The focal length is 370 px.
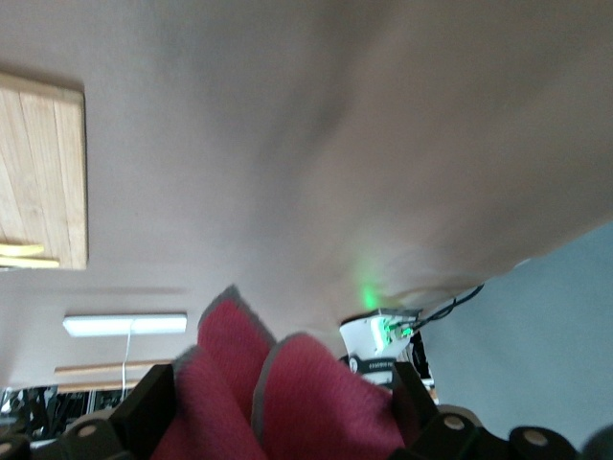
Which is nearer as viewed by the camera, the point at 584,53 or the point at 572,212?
the point at 584,53

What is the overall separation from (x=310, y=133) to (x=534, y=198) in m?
0.409

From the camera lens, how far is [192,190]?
450 mm

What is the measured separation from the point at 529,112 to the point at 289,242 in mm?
371

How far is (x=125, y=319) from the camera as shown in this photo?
79.7 cm

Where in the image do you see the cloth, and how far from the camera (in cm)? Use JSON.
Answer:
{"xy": [297, 402], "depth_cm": 14.7}

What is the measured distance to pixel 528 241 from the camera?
73.8 cm

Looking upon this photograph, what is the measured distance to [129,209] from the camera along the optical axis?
468 mm

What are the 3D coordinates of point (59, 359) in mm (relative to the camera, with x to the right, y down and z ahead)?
(-700, 361, 1031)

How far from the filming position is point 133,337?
0.914m

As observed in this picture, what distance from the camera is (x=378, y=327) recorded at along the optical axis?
969 mm

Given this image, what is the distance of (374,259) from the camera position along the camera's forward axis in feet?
2.318

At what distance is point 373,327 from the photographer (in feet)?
3.209

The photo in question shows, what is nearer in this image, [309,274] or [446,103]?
[446,103]

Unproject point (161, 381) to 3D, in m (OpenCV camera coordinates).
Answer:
(-0.054, 0.055, 0.136)

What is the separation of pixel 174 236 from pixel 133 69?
10.98 inches

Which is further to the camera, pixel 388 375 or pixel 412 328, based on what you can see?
pixel 412 328

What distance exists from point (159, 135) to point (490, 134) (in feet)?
1.212
